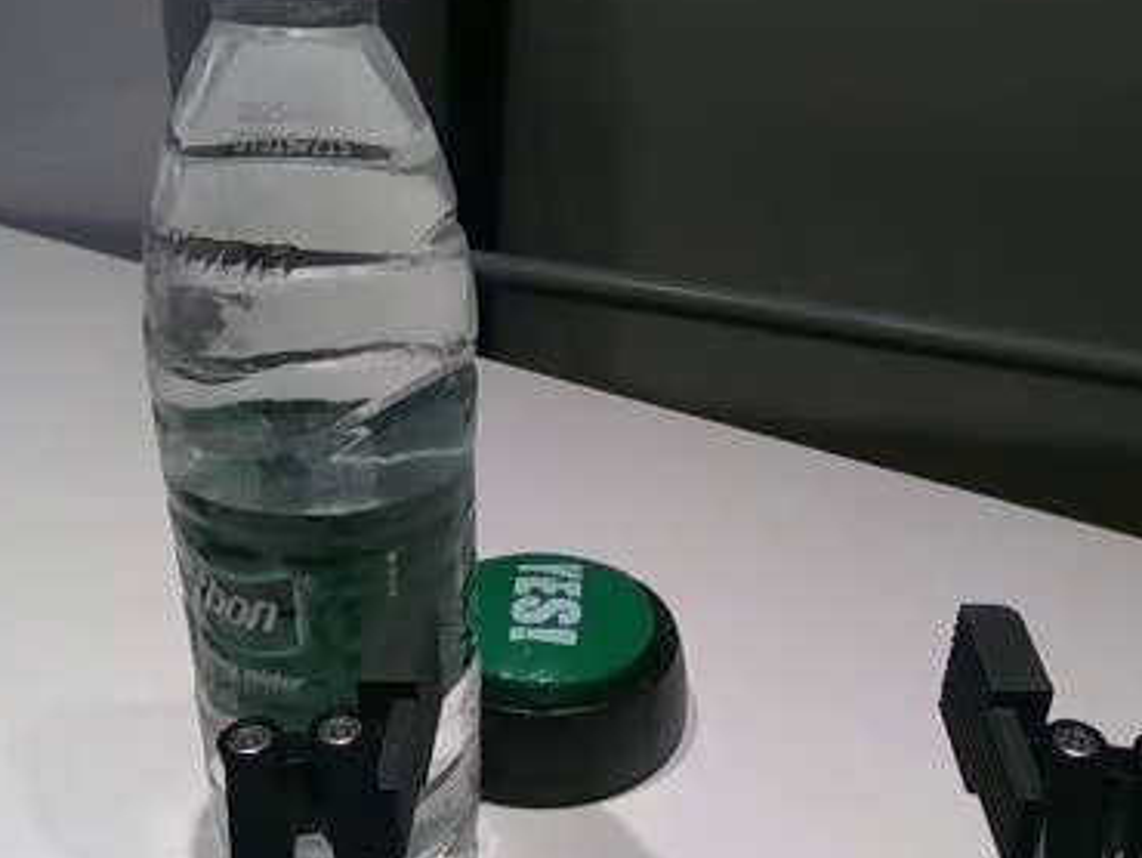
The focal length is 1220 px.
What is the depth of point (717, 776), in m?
0.324
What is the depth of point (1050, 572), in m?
0.425
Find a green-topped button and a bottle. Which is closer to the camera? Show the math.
Green-topped button: at (578, 640), depth ≈ 30.7 cm
Bottle: at (310, 316), depth ≈ 19.1 cm
Depths: 19.1 < 30.7
Answer: bottle
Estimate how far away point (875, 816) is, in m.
0.317
